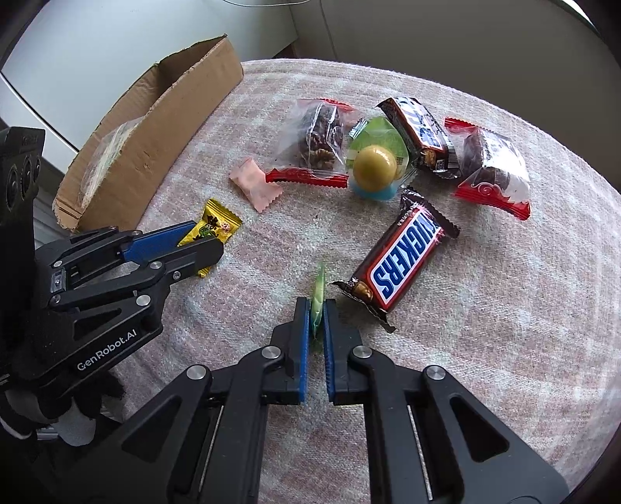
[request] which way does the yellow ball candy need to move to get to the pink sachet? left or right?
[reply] left
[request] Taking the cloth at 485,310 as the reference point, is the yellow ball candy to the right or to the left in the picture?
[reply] left
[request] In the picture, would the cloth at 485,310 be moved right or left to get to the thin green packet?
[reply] left
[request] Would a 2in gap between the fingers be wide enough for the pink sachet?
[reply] yes
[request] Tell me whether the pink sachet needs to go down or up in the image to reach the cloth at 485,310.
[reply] down
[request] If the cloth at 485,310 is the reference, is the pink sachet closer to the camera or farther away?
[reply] farther
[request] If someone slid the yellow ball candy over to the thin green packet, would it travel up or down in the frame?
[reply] down
